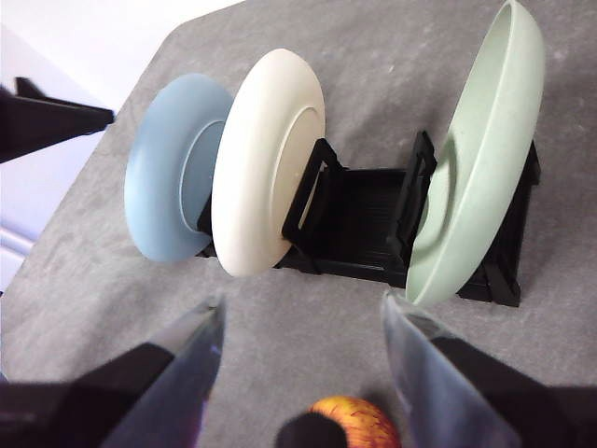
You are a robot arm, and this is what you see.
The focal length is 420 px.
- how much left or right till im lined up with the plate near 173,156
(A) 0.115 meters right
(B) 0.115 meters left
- B
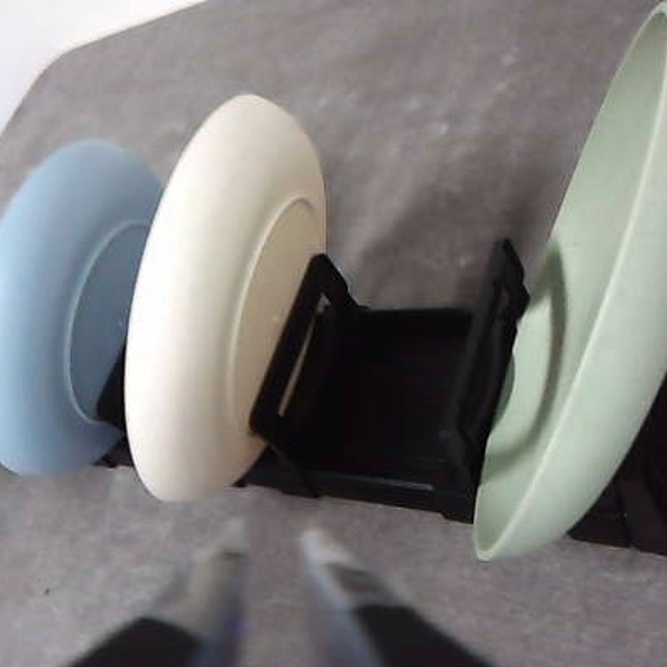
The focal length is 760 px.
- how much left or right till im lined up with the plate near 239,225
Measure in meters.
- 0.014 meters left
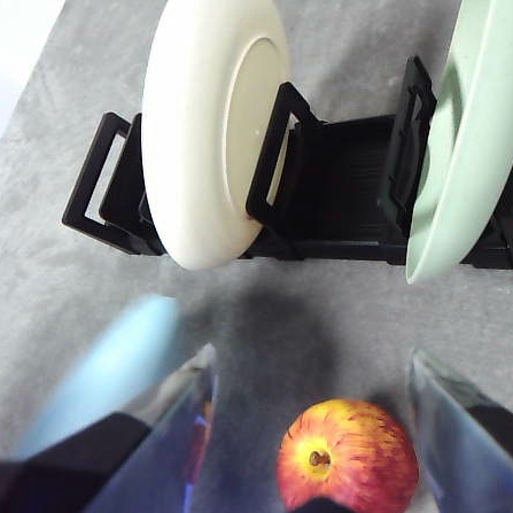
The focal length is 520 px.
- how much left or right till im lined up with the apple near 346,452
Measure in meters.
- 0.017 meters right
